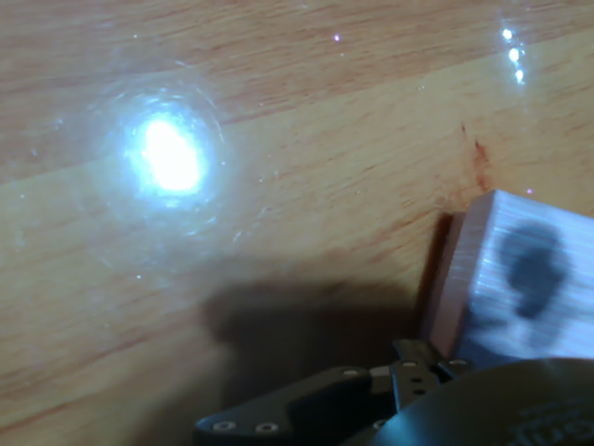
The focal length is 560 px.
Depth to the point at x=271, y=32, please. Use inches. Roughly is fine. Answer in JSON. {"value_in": 11}
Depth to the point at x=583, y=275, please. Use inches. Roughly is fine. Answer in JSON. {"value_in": 8}
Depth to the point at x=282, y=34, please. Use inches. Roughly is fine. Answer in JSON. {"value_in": 11}
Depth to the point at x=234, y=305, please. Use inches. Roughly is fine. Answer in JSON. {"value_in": 10}
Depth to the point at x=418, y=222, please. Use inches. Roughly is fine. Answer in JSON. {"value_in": 11}
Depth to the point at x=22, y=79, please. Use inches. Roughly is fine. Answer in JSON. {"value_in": 10}
